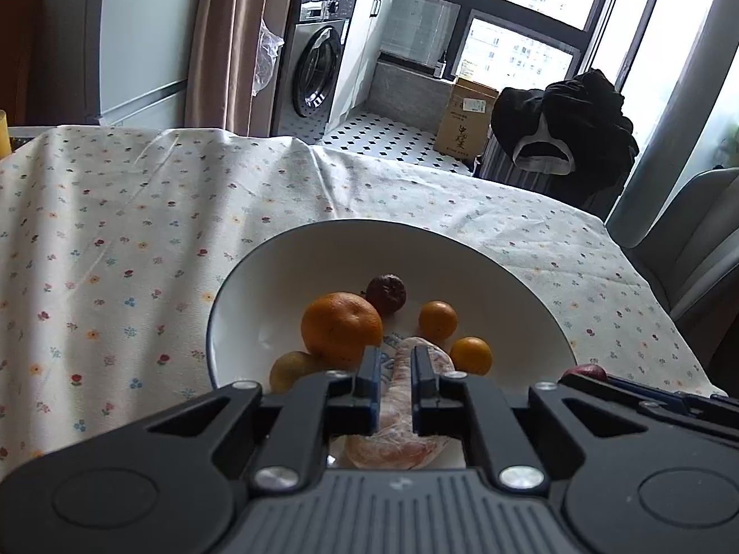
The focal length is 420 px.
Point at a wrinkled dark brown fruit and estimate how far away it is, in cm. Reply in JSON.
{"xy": [385, 293], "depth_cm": 26.1}
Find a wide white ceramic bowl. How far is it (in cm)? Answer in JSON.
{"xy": [517, 288], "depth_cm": 28.3}
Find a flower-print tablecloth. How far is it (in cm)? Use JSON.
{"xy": [94, 239], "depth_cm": 25.4}
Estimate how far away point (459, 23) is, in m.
2.433
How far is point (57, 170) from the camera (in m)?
0.289
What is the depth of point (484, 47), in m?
2.533
